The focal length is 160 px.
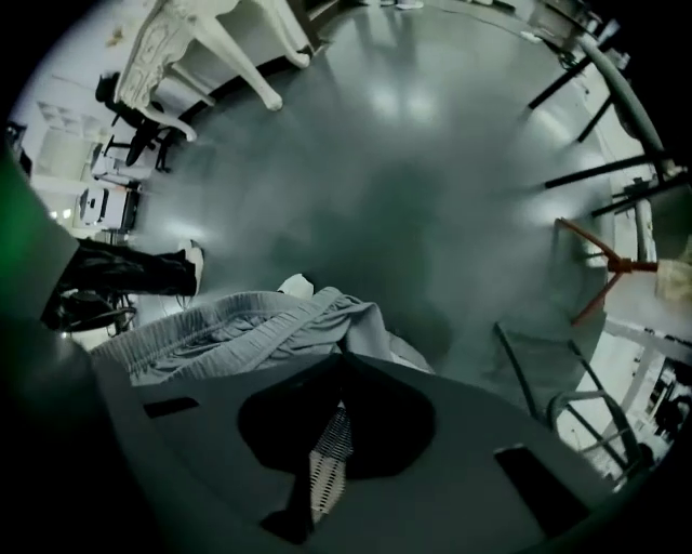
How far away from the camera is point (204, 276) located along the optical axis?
75.0 cm

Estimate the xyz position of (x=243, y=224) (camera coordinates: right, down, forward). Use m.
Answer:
(-0.449, -0.223, 0.639)

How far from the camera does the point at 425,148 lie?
0.425 m

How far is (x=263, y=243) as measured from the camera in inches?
24.02

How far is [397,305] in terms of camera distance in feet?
1.583

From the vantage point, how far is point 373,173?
0.478 m

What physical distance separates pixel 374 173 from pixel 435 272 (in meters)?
0.365

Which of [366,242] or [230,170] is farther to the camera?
[230,170]

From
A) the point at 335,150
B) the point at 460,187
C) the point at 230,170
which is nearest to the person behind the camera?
the point at 460,187

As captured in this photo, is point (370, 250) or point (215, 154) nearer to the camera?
point (370, 250)

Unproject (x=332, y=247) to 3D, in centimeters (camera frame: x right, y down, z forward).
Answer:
(-4.2, -9.1, 53.0)

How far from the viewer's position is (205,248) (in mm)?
733

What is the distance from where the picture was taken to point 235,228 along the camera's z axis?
656mm

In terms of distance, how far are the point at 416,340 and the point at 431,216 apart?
0.382 m

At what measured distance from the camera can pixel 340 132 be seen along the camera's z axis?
50.0 centimetres

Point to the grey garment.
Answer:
(250, 331)

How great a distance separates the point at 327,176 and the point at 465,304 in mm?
617

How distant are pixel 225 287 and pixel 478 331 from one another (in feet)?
3.443
